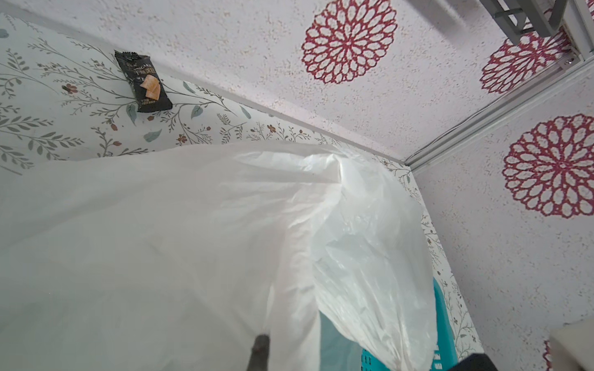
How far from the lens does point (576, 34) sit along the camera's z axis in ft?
1.882

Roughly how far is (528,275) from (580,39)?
0.466 metres

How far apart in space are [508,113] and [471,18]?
309mm

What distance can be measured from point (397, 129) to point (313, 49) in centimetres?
36.2

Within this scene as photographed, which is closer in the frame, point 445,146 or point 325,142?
point 325,142

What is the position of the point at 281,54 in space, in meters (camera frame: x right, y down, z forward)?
(-0.032, -0.225, 0.513)

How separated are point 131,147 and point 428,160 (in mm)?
814

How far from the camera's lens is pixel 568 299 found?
61.1 centimetres

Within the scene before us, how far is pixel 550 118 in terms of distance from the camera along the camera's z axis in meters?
0.686

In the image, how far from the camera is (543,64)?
2.235ft

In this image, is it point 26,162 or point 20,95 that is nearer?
point 26,162

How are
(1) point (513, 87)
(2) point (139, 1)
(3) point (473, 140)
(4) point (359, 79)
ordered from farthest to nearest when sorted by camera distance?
(3) point (473, 140), (1) point (513, 87), (4) point (359, 79), (2) point (139, 1)

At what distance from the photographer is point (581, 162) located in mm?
636

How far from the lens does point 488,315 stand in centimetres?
70.2

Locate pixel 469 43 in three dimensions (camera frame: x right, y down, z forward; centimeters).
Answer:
(34.3, -26.6, 58.8)

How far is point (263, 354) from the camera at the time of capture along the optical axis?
0.076 metres

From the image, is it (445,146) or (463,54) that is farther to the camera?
(445,146)

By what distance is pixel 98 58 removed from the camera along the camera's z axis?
375 mm

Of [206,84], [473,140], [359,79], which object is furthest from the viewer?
[473,140]

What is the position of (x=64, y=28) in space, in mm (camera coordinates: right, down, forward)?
(-329, -207, 369)

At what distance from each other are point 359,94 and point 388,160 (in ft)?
0.783

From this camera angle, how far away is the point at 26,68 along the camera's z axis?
30.7cm

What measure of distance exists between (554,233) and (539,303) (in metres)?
0.148
